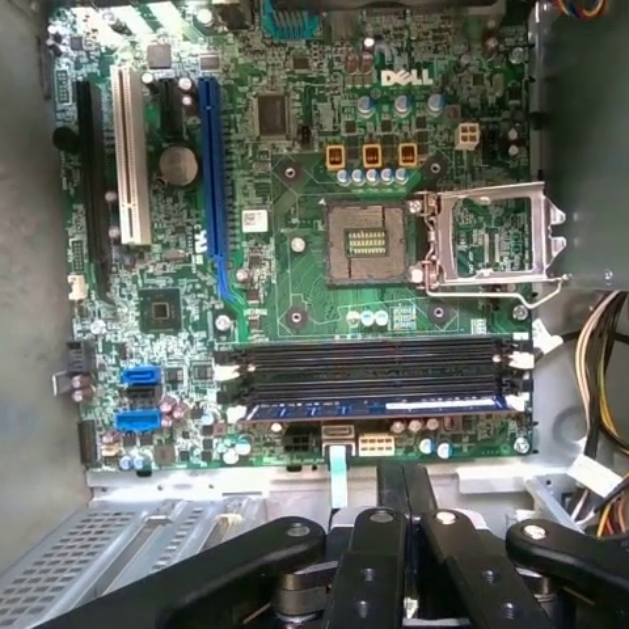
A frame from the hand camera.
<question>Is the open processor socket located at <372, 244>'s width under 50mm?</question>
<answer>yes</answer>
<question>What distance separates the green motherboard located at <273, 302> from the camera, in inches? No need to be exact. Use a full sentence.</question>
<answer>The camera sees the green motherboard located at <273, 302> at a depth of 11in.</answer>
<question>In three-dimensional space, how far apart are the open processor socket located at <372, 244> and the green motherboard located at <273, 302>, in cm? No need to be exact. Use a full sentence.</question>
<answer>The actual distance between the open processor socket located at <372, 244> and the green motherboard located at <273, 302> is close to 6cm.</answer>
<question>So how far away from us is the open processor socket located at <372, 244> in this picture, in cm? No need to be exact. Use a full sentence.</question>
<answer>In camera coordinates, the open processor socket located at <372, 244> has a depth of 27cm.</answer>
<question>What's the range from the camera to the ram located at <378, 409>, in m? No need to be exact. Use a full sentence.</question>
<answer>The distance from the camera to the ram located at <378, 409> is 0.26m.</answer>
